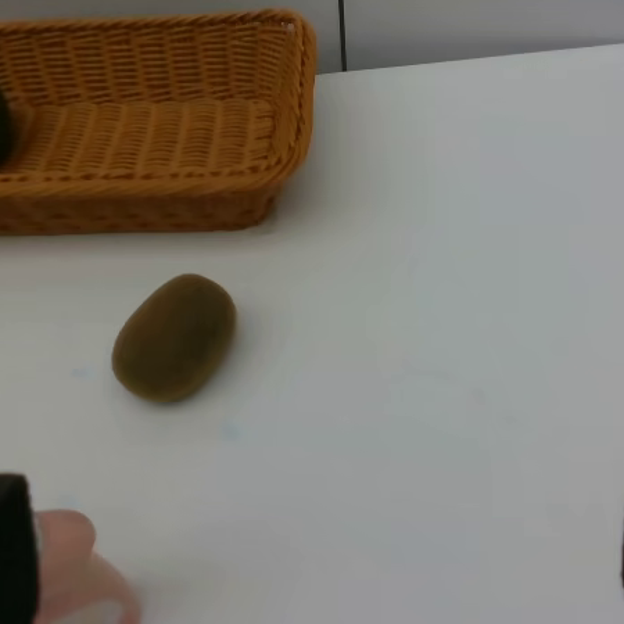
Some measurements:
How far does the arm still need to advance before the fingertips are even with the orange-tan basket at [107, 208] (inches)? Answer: about 16.6 inches
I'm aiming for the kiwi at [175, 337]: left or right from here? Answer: left
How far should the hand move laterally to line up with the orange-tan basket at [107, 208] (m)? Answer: left by 0.115 metres
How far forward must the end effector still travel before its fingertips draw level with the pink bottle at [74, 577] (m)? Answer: about 0.173 metres
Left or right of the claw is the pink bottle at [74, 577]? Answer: left
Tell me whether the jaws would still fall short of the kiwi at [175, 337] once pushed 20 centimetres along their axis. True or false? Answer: true
